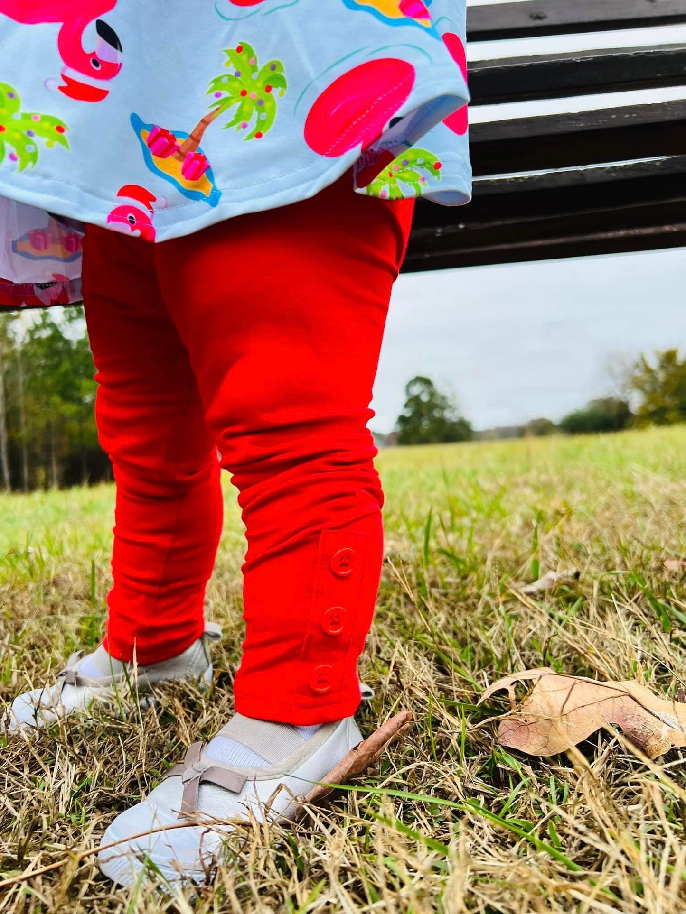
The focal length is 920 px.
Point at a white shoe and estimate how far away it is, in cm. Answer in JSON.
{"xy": [232, 794], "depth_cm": 35.2}
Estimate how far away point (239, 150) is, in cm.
35.0
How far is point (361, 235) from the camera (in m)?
0.374
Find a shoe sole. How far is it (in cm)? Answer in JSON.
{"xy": [314, 798], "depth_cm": 36.0}
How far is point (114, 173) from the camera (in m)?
0.354
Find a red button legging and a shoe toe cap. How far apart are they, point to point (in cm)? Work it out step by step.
Red button legging: pixel (271, 421), depth ~ 36.4 cm
Shoe toe cap: pixel (155, 845), depth ~ 33.2 cm
Difference in the image plane ~ 16.0 cm
Depth difference = 36.4 - 33.2 = 3.2 cm
Distance = sqrt(difference in the image plane**2 + depth difference**2) = sqrt(16.0**2 + 3.2**2) = 16.3 cm
